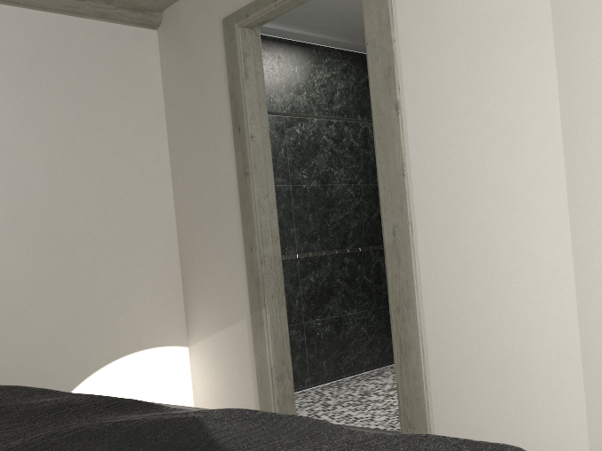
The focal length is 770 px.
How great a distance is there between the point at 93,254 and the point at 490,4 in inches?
118

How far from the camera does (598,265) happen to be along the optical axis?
2772mm

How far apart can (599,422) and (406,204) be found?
1.24 m

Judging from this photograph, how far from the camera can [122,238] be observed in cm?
515

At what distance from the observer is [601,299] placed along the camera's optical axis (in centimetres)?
277

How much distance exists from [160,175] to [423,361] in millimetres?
2644

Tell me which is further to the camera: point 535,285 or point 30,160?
point 30,160

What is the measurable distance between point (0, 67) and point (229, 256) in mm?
1689

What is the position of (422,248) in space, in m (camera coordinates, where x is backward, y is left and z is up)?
(-3.39, -0.54, -0.10)

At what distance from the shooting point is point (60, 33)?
16.4ft

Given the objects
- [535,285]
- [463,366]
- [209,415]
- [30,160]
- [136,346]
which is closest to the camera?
[209,415]

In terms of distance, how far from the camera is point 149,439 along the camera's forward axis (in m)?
1.54

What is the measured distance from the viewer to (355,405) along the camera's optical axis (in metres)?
5.34

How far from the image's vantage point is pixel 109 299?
504 centimetres

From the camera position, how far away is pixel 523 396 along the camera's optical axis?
10.00 ft

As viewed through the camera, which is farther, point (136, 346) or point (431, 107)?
point (136, 346)

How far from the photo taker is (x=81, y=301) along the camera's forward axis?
193 inches

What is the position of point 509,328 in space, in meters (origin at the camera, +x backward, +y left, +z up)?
(-3.08, -0.85, -0.42)

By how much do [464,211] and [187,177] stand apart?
249 centimetres

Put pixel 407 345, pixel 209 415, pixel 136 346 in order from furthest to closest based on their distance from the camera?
pixel 136 346
pixel 407 345
pixel 209 415

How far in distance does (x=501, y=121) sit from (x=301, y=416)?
1.87 metres

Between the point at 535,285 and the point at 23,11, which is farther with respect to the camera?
the point at 23,11

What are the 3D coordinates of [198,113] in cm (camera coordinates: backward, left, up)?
(-506, 64, 71)
